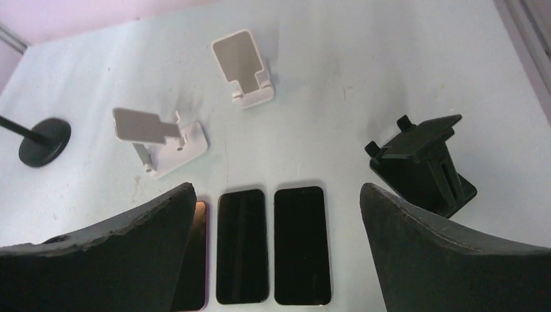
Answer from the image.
Q: Would a 2.6 centimeters slot accommodate the white folding stand at x=243, y=68 widthwise? Return a boolean.
A: False
Q: What is the true length of the white folding stand at x=243, y=68, not its size in pixels, in cm? Reply in plain English.
A: The longest measurement of the white folding stand at x=243, y=68 is around 11.5 centimeters.
Q: Find which of the white folding stand at x=243, y=68 and the black stand at x=47, y=139 lies farther from the camera. Reply in plain English.
A: From the camera's viewpoint, the farther of the white folding stand at x=243, y=68 and the black stand at x=47, y=139 is the black stand.
Q: What depth does the camera see the phone at x=303, y=277 at, in cm? Reply in plain English.
A: In this image, the depth of the phone at x=303, y=277 is roughly 33.7 centimeters.
